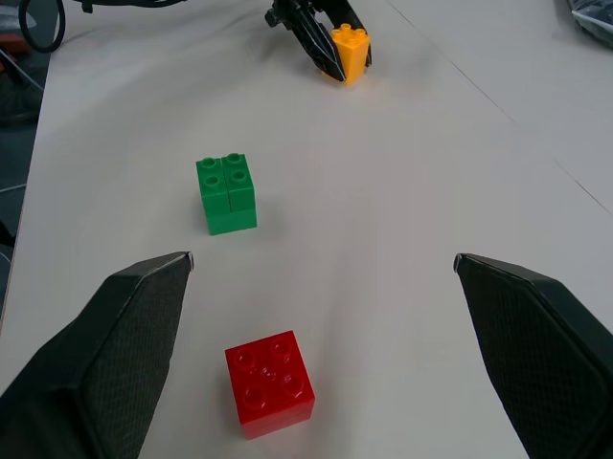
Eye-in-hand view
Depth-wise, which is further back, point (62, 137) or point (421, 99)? point (421, 99)
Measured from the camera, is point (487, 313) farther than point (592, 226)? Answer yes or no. no
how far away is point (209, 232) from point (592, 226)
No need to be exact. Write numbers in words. twenty-six centimetres
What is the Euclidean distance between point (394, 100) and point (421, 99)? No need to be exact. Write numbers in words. three centimetres
